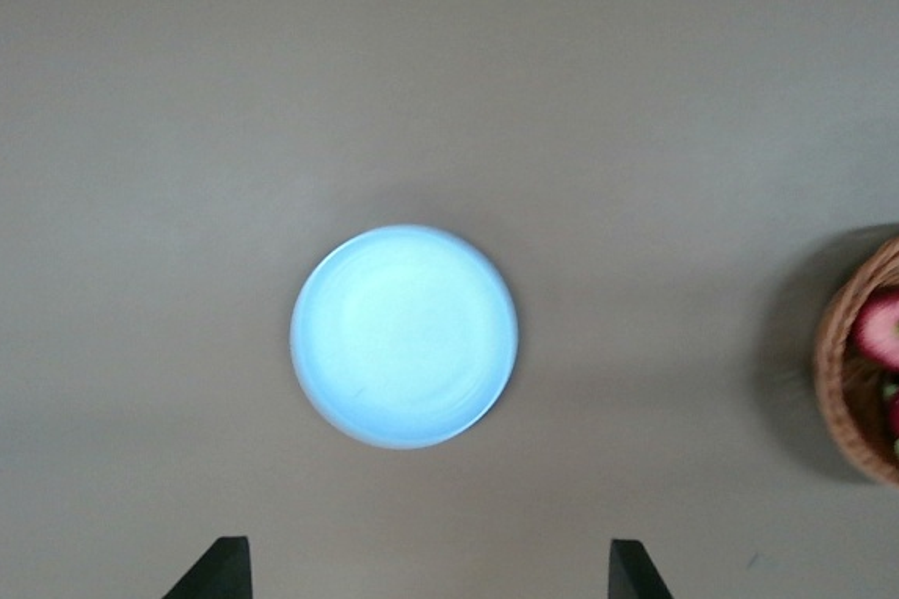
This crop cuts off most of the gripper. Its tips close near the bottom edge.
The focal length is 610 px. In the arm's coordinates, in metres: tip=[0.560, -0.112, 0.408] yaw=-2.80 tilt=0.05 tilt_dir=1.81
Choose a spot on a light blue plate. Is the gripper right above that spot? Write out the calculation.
Light blue plate: at (405, 330)
Spot straight below the gripper: (459, 354)
Gap right in the picture ≈ -0.049 m
Gap up in the picture ≈ 0.024 m
Picture right, in the arm's axes = (cos(yaw), sin(yaw)) = (cos(-2.80), sin(-2.80)) = (-0.942, -0.335)
Picture up, in the arm's axes = (-sin(yaw), cos(yaw)) = (0.335, -0.942)
Move = gap right * picture right + gap up * picture up = -0.049 * (-0.942, -0.335) + 0.024 * (0.335, -0.942) = (0.054, -0.006) m
Goal = tip + move = (0.560, -0.112) + (0.054, -0.006) = (0.614, -0.118) m
Distance to move = sqrt(0.054^2 + (-0.006)^2) = 0.054 m
Lined up (within 0.02 m)? 0.054 >= 0.02, so no
